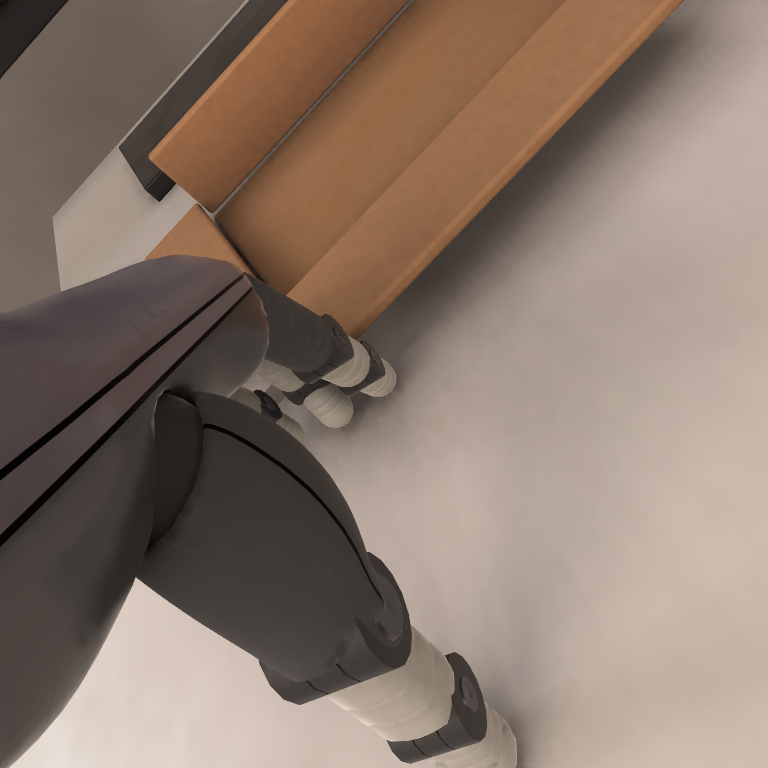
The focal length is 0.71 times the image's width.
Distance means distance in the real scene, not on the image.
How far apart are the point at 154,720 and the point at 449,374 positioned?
0.162 metres

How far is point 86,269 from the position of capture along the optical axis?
481mm

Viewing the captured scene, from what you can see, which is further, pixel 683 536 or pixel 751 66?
pixel 751 66

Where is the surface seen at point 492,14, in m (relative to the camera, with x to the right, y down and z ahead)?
(0.054, -0.185, 0.279)

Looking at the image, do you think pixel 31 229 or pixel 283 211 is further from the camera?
pixel 31 229

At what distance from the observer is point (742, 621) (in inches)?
4.67

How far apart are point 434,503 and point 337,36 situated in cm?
28.8

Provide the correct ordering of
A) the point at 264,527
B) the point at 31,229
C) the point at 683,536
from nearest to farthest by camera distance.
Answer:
the point at 264,527, the point at 683,536, the point at 31,229

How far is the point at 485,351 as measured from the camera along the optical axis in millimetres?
196

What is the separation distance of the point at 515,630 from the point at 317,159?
0.263 m

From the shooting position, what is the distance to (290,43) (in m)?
0.315

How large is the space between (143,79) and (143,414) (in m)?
1.497

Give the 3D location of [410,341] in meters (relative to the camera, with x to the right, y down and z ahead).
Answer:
(0.010, -0.017, 0.220)

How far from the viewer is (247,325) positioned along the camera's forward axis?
10.8 centimetres

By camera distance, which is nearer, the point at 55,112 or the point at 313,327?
the point at 313,327

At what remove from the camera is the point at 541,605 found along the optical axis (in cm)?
14.3

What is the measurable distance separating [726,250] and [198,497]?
0.533 feet

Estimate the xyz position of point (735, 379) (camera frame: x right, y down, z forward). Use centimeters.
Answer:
(9.1, -0.1, 14.4)

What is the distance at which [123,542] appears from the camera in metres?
0.061

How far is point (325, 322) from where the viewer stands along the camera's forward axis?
0.162 metres

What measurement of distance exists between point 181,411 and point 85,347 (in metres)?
0.015

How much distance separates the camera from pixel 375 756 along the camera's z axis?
149 millimetres

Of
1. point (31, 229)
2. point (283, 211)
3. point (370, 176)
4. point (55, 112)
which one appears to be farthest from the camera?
point (31, 229)
